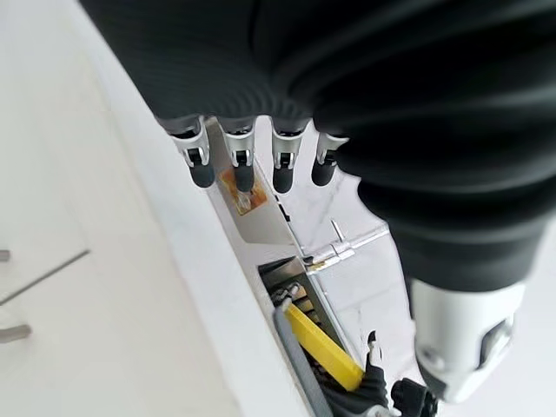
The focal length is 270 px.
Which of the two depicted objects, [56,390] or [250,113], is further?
[56,390]

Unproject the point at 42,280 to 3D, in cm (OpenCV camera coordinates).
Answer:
(-16.2, 3.7, 17.9)

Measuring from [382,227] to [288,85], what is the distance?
652 mm

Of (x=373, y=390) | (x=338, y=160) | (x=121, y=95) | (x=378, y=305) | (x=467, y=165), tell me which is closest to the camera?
(x=467, y=165)

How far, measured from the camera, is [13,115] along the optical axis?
17.6cm

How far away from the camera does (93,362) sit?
0.548 ft

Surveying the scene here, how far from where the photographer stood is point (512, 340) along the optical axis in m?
0.605

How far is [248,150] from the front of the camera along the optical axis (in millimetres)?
161

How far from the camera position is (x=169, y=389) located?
14.1 cm

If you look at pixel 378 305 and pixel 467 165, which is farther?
pixel 378 305

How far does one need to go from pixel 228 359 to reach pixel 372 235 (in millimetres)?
592

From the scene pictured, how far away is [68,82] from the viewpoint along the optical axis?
0.508 feet

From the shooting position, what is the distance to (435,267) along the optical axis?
0.070 m

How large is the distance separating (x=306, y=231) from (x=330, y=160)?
1.813ft

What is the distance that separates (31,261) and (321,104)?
0.221 m

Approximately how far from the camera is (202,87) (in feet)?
0.234

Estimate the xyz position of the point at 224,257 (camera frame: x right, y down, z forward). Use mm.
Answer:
(-39, 22, 177)

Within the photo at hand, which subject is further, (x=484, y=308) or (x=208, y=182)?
(x=208, y=182)

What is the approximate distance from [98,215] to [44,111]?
3.05 inches

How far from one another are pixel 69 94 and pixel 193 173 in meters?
0.085

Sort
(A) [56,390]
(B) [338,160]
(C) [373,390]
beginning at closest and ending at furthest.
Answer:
(B) [338,160]
(A) [56,390]
(C) [373,390]

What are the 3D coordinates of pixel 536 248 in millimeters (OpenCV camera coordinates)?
(59, 6, 63)

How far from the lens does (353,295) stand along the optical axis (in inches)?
26.66
